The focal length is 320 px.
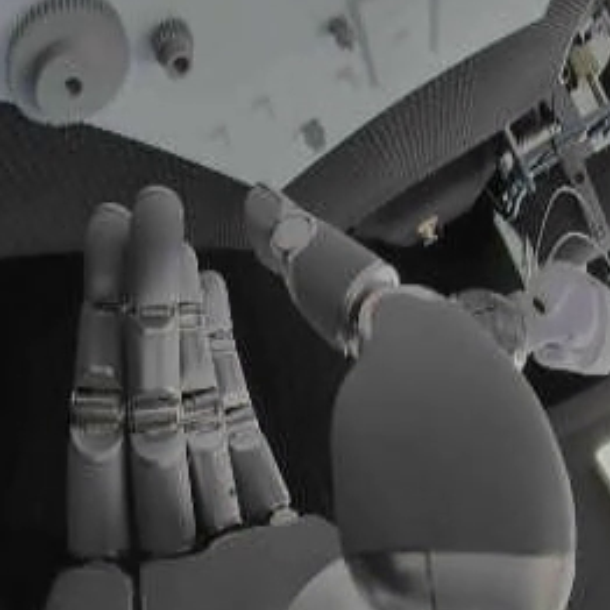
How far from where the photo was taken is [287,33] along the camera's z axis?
0.594 ft

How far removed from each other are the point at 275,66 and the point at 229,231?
0.838 feet

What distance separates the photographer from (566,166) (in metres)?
0.908

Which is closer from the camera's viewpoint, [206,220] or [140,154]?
[140,154]

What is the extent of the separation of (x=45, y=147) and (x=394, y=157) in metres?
0.469

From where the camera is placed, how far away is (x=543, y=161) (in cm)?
102.2

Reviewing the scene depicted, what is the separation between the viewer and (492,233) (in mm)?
2265

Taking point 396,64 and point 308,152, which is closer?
point 396,64

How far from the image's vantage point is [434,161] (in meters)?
0.604

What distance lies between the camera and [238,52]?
6.95 inches

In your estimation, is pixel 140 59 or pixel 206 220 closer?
pixel 140 59

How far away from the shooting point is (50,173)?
167mm

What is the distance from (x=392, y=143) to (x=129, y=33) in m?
0.379

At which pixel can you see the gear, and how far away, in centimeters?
(57, 54), 9.5 centimeters

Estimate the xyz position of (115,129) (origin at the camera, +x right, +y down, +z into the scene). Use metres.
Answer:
(-0.122, -0.094, 0.173)

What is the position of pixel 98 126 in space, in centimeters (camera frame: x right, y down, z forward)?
(-12.9, -9.4, 16.5)

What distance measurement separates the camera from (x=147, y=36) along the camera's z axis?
0.133m

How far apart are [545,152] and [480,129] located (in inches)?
31.36
